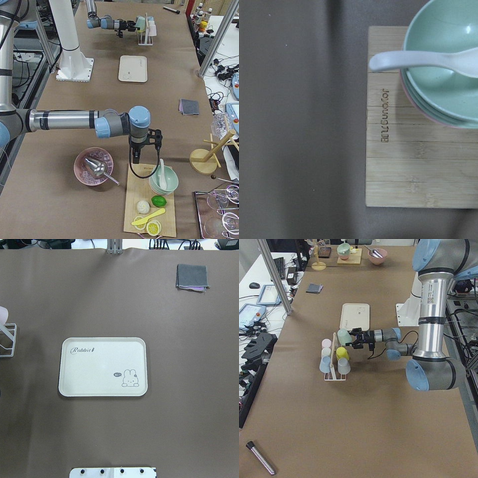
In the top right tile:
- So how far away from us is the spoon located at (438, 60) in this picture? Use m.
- 0.214 meters.
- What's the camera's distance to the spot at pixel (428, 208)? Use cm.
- 31.0 centimeters.
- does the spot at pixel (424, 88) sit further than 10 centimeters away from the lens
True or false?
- True.
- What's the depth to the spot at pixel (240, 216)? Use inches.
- 12.6 inches.
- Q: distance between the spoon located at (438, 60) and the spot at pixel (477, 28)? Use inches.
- 3.0 inches.
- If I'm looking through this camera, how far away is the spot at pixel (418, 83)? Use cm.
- 23.5 centimeters.
